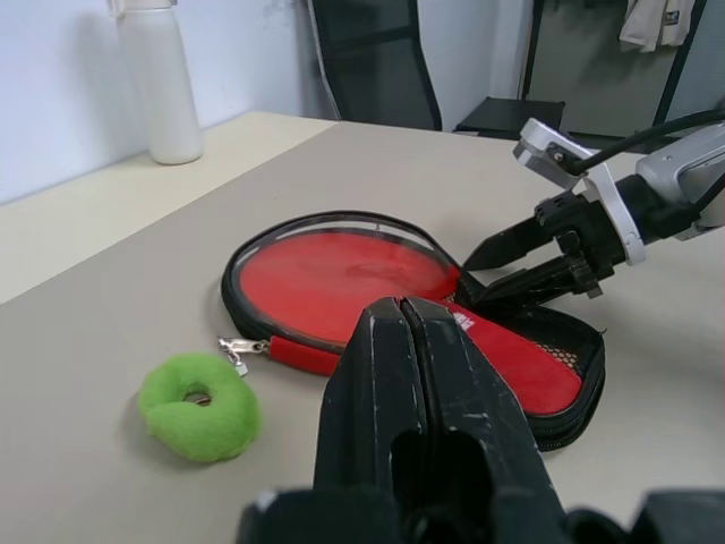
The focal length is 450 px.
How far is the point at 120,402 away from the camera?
0.838ft

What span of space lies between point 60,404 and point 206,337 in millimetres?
91

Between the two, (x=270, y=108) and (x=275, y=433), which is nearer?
(x=275, y=433)

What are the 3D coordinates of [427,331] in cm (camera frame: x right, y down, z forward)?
(1.1, 0.9, 7.5)

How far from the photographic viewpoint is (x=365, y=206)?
484 millimetres

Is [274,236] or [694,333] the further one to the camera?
[274,236]

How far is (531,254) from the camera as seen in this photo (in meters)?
0.388

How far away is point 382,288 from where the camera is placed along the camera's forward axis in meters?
0.322

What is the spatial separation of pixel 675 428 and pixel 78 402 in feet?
1.105

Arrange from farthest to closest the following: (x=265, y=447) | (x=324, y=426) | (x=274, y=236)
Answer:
(x=274, y=236)
(x=265, y=447)
(x=324, y=426)

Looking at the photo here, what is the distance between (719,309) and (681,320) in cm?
3.6

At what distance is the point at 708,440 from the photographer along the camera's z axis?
0.772ft

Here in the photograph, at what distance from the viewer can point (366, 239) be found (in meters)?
0.393

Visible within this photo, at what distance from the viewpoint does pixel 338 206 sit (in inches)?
19.12

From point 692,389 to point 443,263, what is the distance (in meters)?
0.181

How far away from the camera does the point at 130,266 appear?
387mm

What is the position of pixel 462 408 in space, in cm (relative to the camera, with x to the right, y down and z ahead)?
(1.4, 1.9, 6.2)
